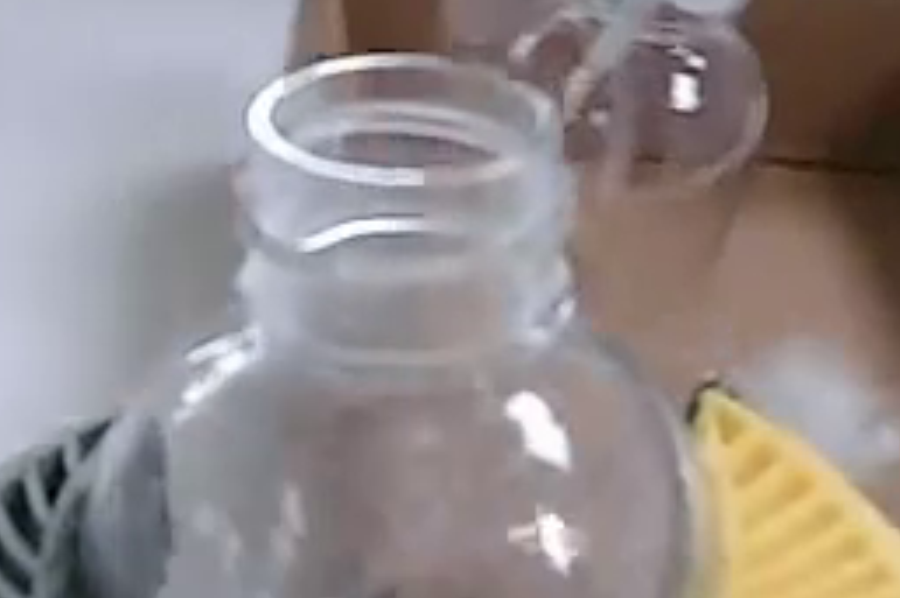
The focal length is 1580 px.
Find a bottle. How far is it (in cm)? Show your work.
Position in the image: (397, 529)
Edges: (85, 501), (698, 501)
Span in the image = 698 − 85 = 613 px
Real span ≈ 5.0 cm
Distance from the camera = focal length × real span ÷ span in the image = 1580 × 5.0 ÷ 613 = 12.9 cm
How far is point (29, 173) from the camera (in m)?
0.312
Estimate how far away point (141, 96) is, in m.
0.337
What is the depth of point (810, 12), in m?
0.318
